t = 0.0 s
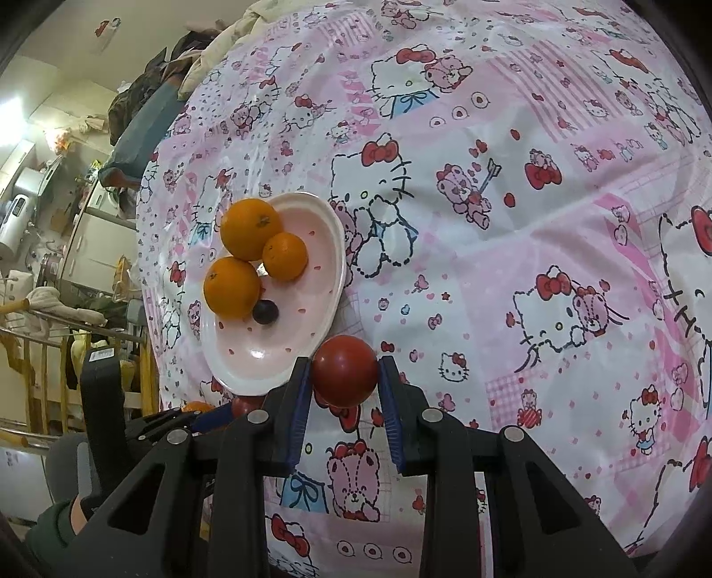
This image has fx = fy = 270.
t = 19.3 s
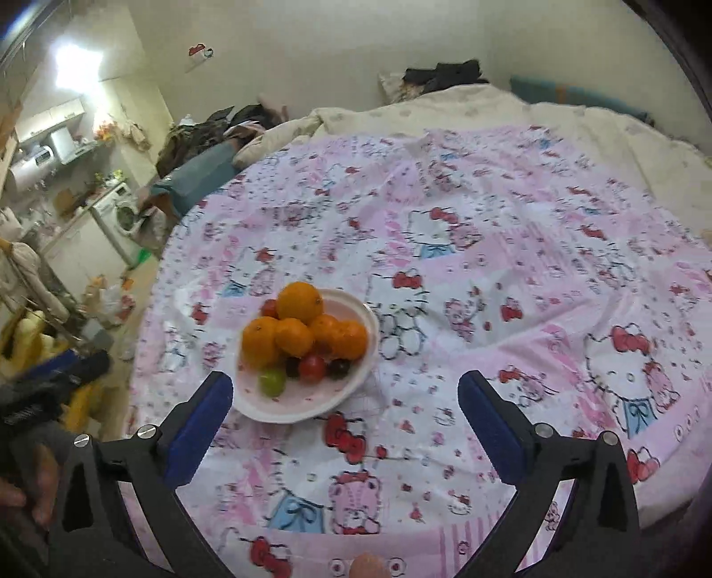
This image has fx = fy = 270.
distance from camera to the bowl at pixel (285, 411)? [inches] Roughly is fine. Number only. 10
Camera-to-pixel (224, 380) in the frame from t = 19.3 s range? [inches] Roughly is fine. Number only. 4
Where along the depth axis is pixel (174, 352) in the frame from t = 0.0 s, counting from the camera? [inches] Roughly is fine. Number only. 12
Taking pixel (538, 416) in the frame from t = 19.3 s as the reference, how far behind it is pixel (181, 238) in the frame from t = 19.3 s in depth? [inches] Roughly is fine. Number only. 14
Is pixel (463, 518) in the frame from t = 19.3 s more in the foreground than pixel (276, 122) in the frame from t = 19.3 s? yes
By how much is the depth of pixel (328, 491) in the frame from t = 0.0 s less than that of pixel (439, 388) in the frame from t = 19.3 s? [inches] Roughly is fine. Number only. 3
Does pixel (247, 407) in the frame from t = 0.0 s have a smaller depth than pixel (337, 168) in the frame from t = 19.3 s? yes
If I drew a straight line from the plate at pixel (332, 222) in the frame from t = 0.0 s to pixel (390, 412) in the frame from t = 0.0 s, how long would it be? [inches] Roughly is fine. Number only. 7
